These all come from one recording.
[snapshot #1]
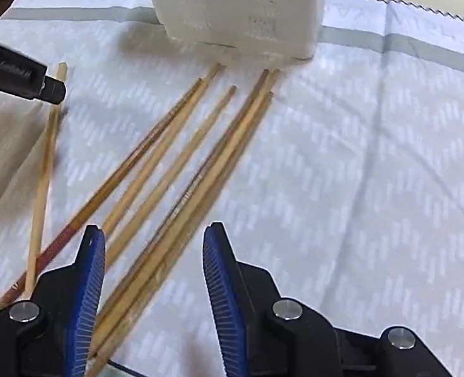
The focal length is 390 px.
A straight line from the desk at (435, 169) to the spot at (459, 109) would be 60 mm long.
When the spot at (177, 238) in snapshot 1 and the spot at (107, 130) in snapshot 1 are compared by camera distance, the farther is the spot at (107, 130) in snapshot 1.
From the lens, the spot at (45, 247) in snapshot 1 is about 242 mm away.
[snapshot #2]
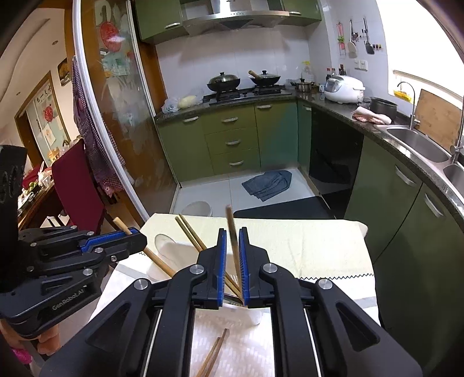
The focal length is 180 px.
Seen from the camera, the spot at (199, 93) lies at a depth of 1749 mm.
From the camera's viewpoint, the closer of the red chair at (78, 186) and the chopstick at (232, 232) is the chopstick.
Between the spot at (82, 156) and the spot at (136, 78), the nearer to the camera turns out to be the spot at (82, 156).
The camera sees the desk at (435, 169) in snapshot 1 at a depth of 238 mm.
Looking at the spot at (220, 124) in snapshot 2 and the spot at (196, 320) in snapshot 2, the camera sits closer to the spot at (196, 320) in snapshot 2.
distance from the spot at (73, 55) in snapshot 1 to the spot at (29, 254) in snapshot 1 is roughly 196 mm
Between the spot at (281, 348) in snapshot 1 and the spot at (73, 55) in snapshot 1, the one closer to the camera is the spot at (281, 348) in snapshot 1.
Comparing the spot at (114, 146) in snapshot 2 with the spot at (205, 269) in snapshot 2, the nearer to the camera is the spot at (205, 269) in snapshot 2.
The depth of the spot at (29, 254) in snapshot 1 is 239 mm.
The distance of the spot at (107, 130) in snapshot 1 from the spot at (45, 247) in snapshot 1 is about 101 mm.
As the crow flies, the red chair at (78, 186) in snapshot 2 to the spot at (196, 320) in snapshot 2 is 1089 mm.
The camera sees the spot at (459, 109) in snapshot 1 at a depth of 256 mm.
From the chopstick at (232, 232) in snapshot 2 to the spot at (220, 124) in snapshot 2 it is 1494 mm.
